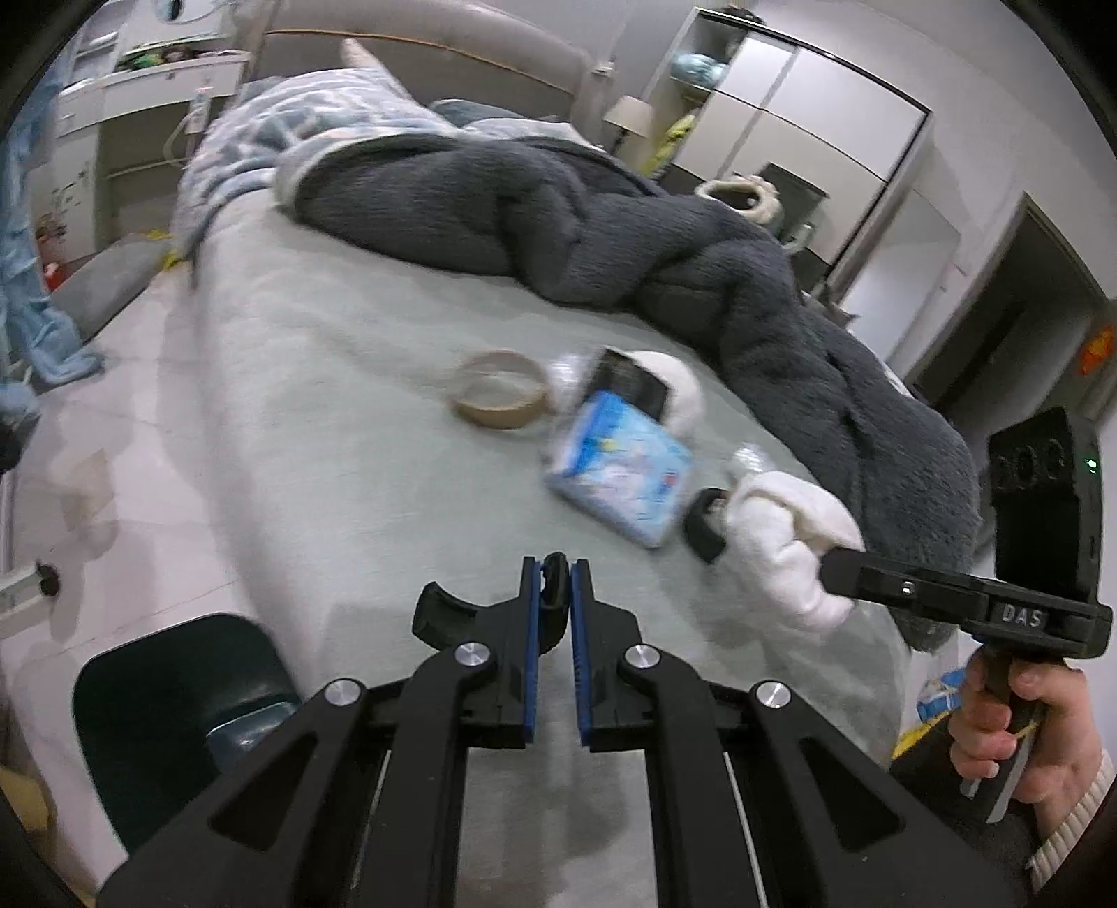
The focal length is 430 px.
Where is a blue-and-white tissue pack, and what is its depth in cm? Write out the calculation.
Location: (618, 464)
Endpoints: (594, 514), (653, 420)
Apparent size = √((653 − 594)² + (514 − 420)²) = 111 px
Physical size ≈ 5.9 cm
Depth = focal length × physical size / apparent size = 430 × 5.9 / 111 = 22.9 cm
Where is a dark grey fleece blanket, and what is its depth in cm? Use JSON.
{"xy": [556, 216], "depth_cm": 35.6}
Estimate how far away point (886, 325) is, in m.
1.78
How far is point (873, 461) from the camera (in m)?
0.32
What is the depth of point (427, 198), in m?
0.31
